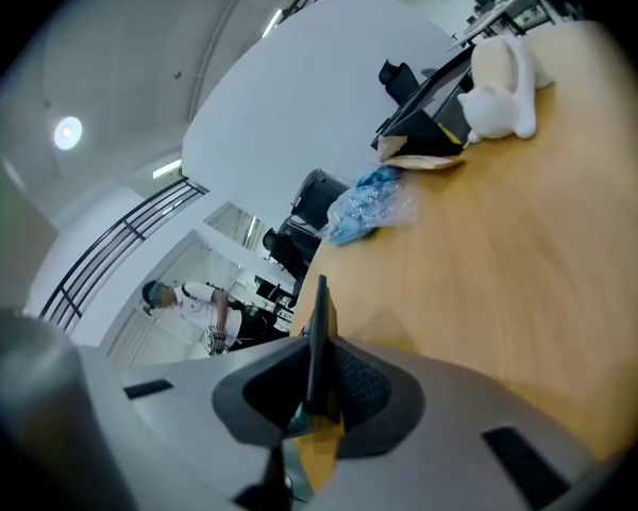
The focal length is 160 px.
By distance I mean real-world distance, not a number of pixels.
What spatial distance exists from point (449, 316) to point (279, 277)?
8.460 feet

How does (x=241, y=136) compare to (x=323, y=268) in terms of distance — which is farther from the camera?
(x=241, y=136)

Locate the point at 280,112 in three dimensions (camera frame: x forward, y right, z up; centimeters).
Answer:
(158.1, -47.3, 176.7)

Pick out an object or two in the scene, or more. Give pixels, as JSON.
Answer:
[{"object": "calculator", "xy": [317, 339]}]

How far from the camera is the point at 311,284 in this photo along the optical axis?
0.481m

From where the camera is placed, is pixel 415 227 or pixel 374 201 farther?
pixel 374 201

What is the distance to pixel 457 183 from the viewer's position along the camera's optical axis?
14.8cm

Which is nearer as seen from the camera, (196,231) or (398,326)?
(398,326)

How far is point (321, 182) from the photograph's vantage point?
168.4 centimetres

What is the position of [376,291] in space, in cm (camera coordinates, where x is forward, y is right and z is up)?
(19.2, 7.3, -4.4)

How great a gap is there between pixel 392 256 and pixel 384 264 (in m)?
0.016

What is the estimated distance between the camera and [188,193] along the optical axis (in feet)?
8.801

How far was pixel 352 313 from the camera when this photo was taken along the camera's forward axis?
0.696ft

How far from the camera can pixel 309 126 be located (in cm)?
166.3

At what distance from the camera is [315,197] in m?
1.728

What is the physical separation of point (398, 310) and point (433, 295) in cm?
3.9

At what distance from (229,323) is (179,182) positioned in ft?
11.059

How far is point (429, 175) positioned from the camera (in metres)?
0.212
